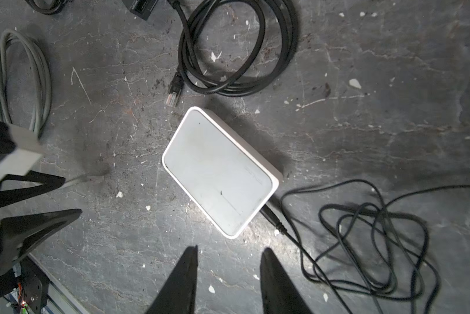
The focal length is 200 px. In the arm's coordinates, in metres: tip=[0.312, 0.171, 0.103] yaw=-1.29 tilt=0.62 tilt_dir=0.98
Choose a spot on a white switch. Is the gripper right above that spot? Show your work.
White switch: at (220, 171)
Where the gripper would land: (265, 207)
Gap right in the picture ≈ -0.039 m
Gap up in the picture ≈ 0.027 m
Picture right, in the arm's axes = (cos(yaw), sin(yaw)) = (cos(-1.29), sin(-1.29)) = (0.277, -0.961)
Picture up, in the arm's axes = (-sin(yaw), cos(yaw)) = (0.961, 0.277)
Move = gap right · picture right + gap up · picture up = -0.039 · (0.277, -0.961) + 0.027 · (0.961, 0.277) = (0.015, 0.045) m
Target = tip + move = (0.312, 0.171) + (0.015, 0.045) = (0.327, 0.216) m
Distance to move = √(0.015² + 0.045²) = 0.047 m
Lined up (within 0.02 m)? 0.047 ≥ 0.02, so no
